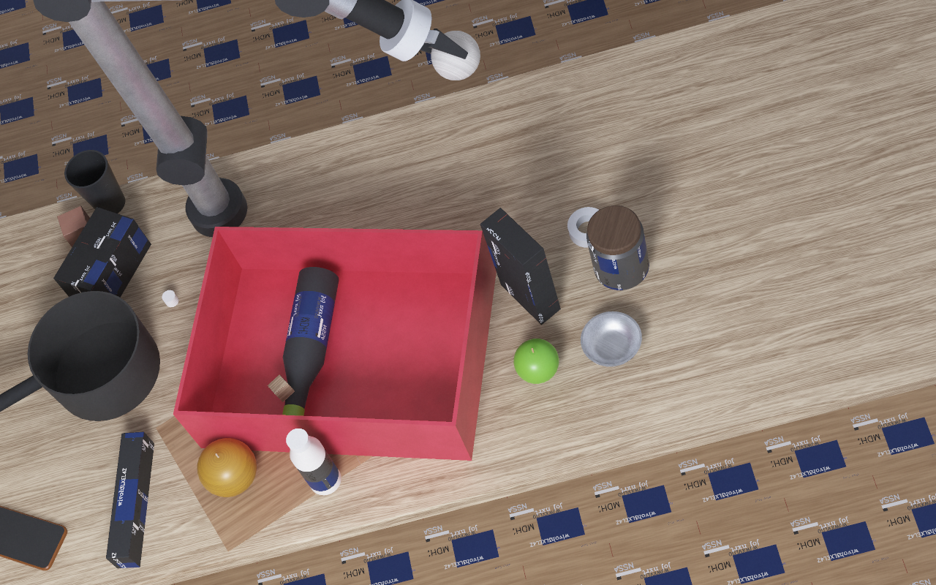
Query: Please tell me the depth of the bowl @ (610, 338) as seen from the camera. No need to be exact. Answer in a sentence.
Result: The camera is 2.3 m from the bowl @ (610, 338).
Query: Tell me: pixel (499, 504) or the cap @ (170, 298), which is nearer the camera? Tell me briefly.
Result: the cap @ (170, 298)
Query: Give the depth of the ball @ (456, 63) relative to the camera. No need to be exact. Tell me briefly.
Result: 2.2 m, roughly.
Query: Depth reading at the pot @ (90, 357)? No need to be exact. Tell me briefly.
Result: About 2.4 m.
Query: In terms of depth, which comes first from the camera: pixel (115, 192) or pixel (647, 571)? Answer in a sentence.
Result: I'd say pixel (115, 192).
